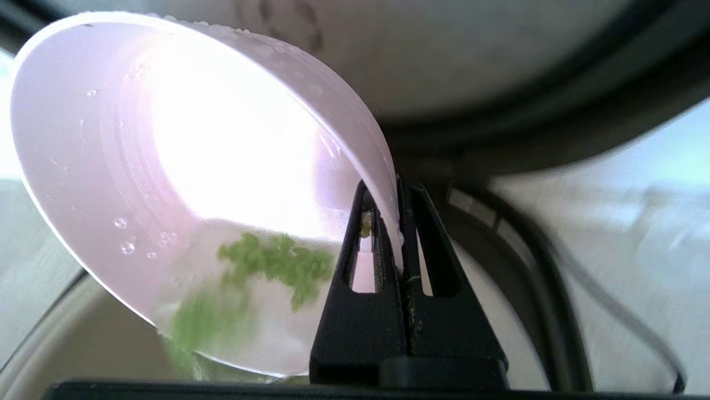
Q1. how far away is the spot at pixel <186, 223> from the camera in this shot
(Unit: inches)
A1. 6.9 in

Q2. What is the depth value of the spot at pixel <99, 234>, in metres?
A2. 0.154 m

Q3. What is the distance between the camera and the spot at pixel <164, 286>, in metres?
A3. 0.165 m

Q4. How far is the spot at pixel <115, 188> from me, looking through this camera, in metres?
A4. 0.156 m

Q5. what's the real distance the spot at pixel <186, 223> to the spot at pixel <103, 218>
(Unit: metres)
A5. 0.034 m

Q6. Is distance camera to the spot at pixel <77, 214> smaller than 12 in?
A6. yes

